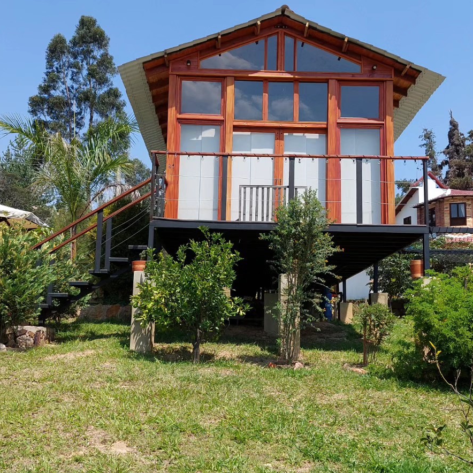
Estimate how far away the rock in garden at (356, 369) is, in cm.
766.0
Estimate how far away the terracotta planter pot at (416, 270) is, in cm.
937.5
